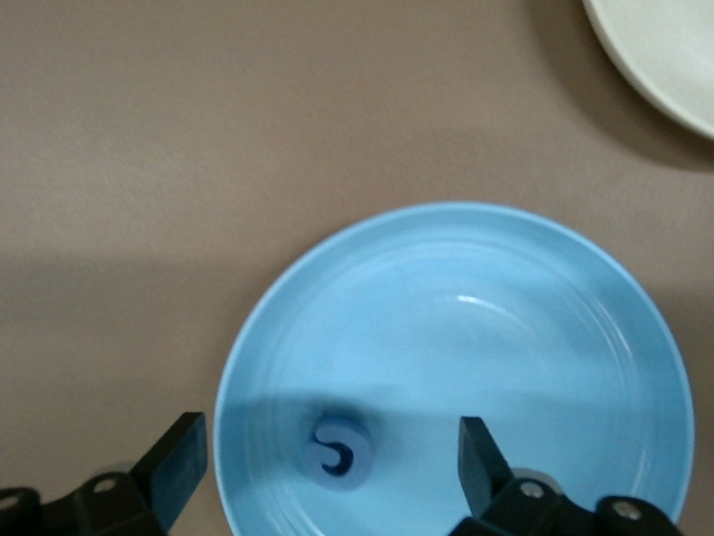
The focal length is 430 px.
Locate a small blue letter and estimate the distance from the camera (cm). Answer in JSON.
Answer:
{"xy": [340, 450], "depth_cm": 19.4}

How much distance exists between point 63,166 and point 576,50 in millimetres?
236

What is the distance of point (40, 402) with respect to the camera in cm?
19.9

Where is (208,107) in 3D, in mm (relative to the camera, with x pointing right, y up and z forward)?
(-68, 74, 192)

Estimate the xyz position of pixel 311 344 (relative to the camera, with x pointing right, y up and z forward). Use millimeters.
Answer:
(-22, -32, 192)

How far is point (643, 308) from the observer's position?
0.571 ft

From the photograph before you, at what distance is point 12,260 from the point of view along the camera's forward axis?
0.20 m

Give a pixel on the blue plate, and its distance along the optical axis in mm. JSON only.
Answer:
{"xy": [536, 336], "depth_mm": 194}

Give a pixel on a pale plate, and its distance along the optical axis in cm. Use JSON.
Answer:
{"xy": [669, 57], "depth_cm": 18.7}

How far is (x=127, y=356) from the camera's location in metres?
0.20

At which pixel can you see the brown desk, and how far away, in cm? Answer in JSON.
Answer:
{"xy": [169, 168], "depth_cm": 19.3}

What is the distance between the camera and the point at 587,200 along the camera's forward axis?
19.6cm

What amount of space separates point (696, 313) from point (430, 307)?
126 millimetres

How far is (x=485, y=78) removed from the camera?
0.19 metres

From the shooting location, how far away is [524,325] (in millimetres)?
193

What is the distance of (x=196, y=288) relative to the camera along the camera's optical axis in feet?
0.65

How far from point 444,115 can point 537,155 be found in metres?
0.05

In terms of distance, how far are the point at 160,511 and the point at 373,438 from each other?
0.331ft
